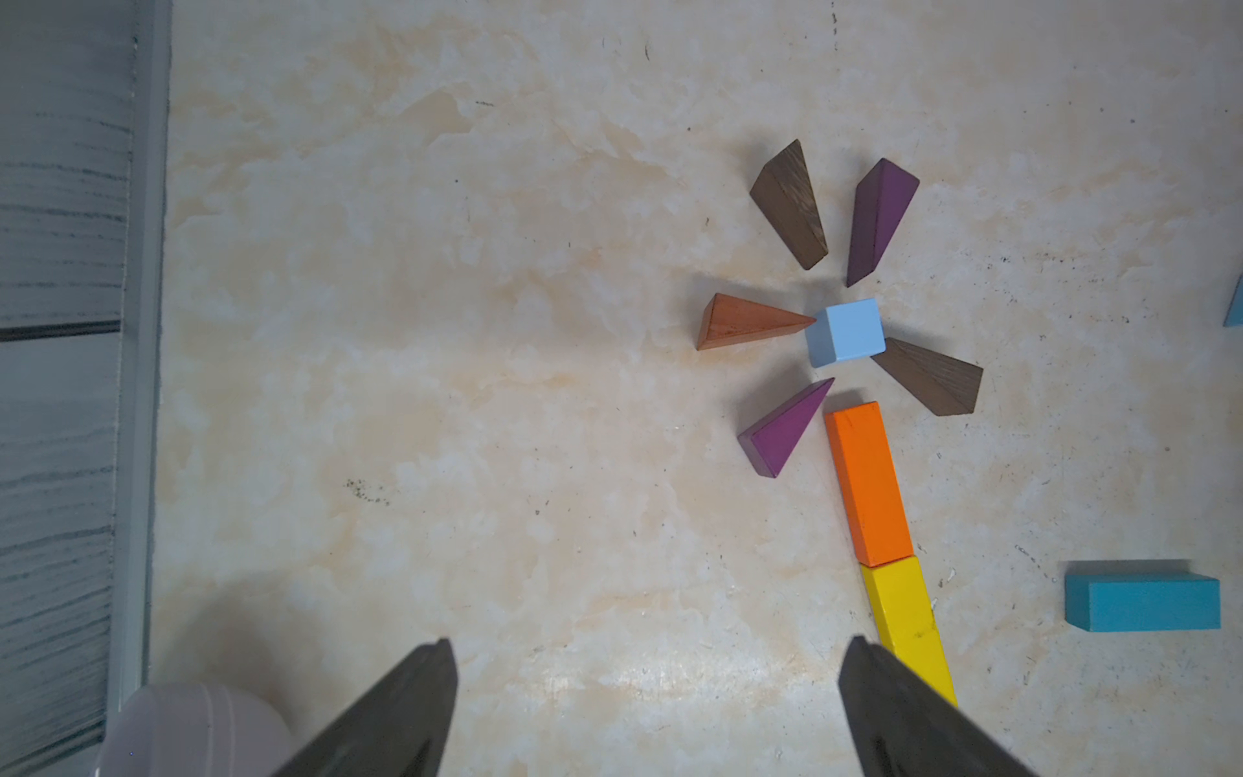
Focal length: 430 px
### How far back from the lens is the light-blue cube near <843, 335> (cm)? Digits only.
24.2

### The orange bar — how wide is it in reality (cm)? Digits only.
3.2

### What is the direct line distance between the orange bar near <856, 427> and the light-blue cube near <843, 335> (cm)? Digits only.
5.3

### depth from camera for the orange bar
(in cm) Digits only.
25.7

